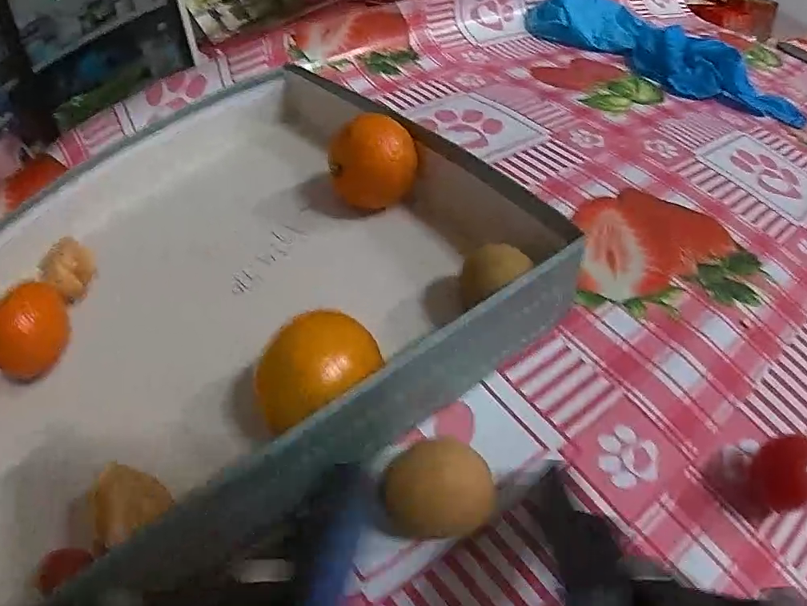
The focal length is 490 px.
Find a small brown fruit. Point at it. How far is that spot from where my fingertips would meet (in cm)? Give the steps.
Where the fingertips would meet: at (454, 489), depth ≈ 12.9 cm
Small brown fruit: at (436, 487), depth ≈ 10.7 cm
Forward = object depth - fingertip depth = 10.7 - 12.9 = -2.2 cm
Right of the fingertips ≈ -0.4 cm
Down from the fingertips ≈ -0.7 cm
Straight-line distance = sqrt(forward^2 + right^2 + down^2) = sqrt((-2.2)^2 + (-0.4)^2 + (-0.7)^2) = 2.3 cm
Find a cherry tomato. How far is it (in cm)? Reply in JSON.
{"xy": [788, 472], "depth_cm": 10.8}
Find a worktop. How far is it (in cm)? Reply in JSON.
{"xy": [703, 303], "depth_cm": 16.5}
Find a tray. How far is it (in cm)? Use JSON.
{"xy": [382, 403], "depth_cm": 11.7}
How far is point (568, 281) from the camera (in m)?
0.143
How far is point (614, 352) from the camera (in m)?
0.154
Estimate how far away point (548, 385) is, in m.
0.148
